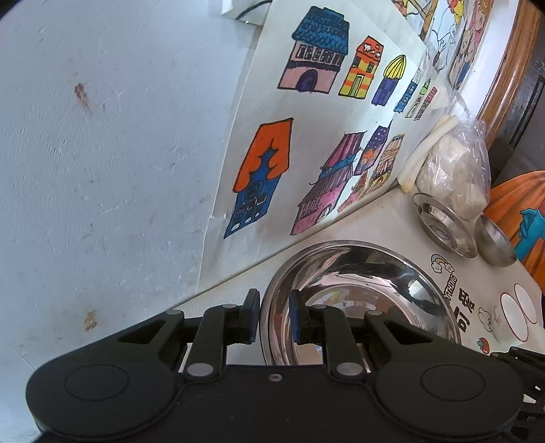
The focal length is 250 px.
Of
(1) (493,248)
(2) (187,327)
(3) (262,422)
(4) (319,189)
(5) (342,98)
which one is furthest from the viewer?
(1) (493,248)

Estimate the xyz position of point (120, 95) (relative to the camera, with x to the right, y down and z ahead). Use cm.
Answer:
(-4.9, -4.5, 6.1)

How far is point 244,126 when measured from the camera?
4.31 inches

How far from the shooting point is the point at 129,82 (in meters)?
0.061

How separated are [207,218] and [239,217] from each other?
2.7cm

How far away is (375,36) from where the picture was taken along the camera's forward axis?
4.61 inches

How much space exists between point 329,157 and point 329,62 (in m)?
0.087

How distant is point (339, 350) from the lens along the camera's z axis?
68mm

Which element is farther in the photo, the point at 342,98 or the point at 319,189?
the point at 319,189

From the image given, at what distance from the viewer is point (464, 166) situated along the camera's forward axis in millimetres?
391

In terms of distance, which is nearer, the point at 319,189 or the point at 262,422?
the point at 262,422

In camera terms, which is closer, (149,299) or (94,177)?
(94,177)

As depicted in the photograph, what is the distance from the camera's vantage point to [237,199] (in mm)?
146

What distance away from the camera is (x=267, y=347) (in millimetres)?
138

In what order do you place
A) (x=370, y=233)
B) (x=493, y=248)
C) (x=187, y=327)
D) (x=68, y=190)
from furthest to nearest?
1. (x=493, y=248)
2. (x=370, y=233)
3. (x=187, y=327)
4. (x=68, y=190)

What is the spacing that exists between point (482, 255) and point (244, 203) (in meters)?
0.484

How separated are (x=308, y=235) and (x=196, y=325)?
0.197 m

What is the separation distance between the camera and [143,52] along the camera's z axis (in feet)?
0.184

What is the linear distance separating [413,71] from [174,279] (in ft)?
0.893

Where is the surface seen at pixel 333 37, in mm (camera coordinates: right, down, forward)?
(30, -102, 100)

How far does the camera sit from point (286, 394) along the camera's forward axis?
0.052 metres

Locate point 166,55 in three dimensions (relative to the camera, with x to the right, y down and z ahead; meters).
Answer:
(-0.035, -0.058, 0.062)

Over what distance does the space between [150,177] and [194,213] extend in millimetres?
38
